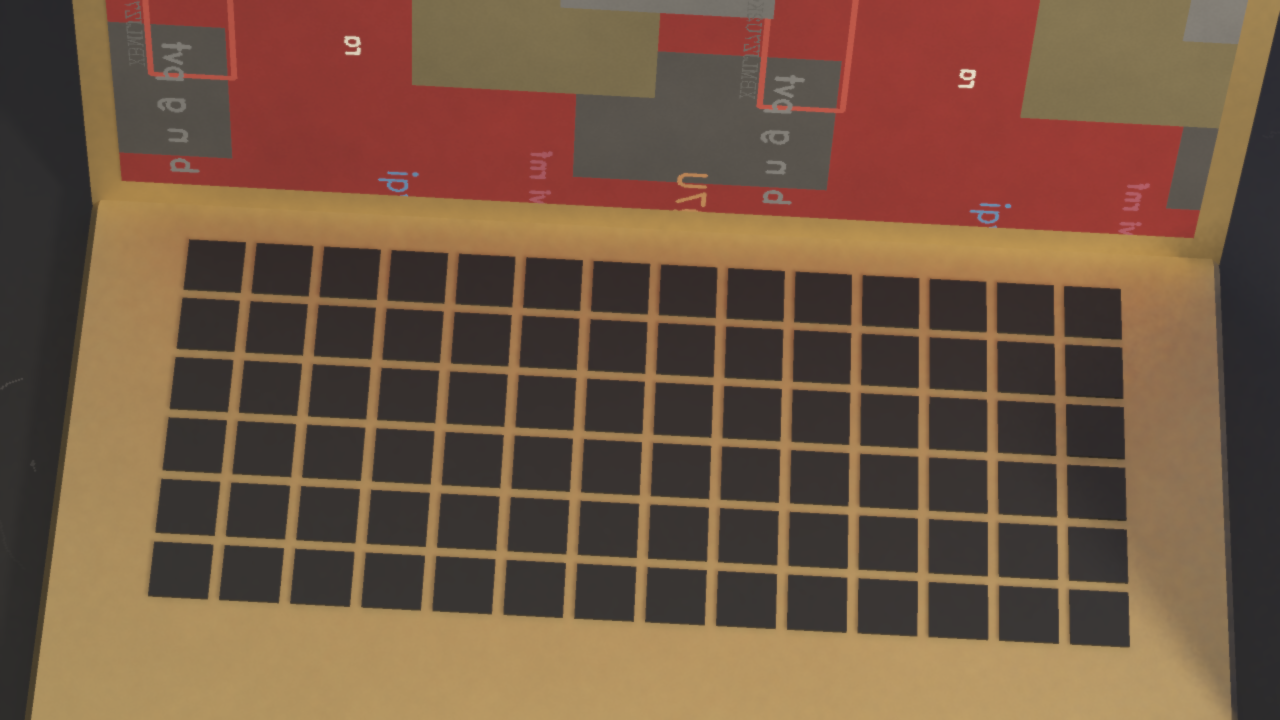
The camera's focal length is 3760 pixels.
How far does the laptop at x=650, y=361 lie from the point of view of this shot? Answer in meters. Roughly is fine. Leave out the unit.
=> 1.04
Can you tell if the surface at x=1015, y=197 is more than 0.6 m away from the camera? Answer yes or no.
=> yes
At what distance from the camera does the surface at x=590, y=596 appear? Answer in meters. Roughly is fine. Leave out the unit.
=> 1.01
